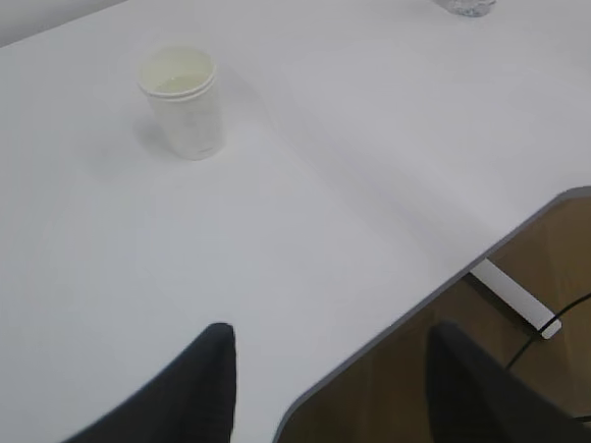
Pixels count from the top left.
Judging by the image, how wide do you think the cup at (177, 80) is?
Roughly 6.0 centimeters.
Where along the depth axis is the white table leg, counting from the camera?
Roughly 111.4 centimeters.
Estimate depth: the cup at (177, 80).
Roughly 47.0 centimeters.
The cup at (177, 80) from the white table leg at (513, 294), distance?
Roughly 89.7 centimeters.
